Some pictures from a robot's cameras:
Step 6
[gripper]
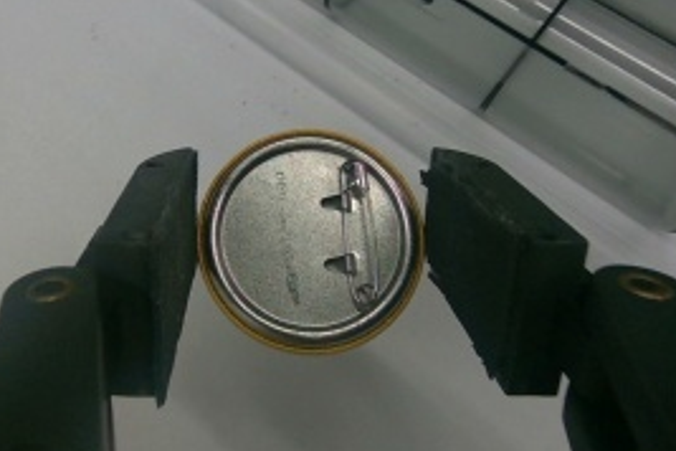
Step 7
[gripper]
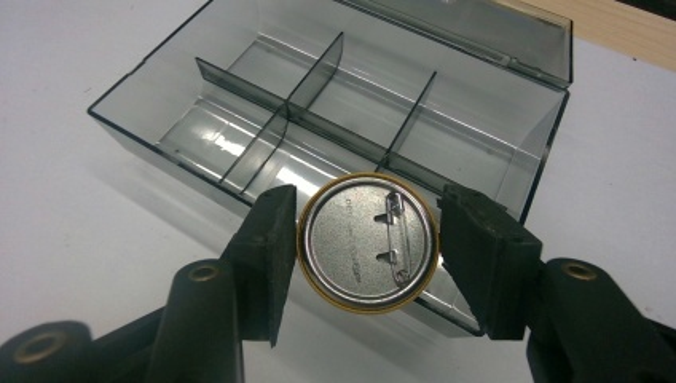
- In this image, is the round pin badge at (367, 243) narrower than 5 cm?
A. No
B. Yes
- B
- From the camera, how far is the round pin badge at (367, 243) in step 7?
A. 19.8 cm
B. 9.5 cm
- B
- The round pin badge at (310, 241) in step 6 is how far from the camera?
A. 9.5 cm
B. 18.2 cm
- A
